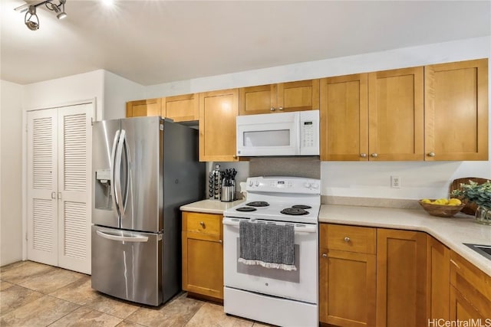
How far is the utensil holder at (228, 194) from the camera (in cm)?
255.7
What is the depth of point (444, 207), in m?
1.77
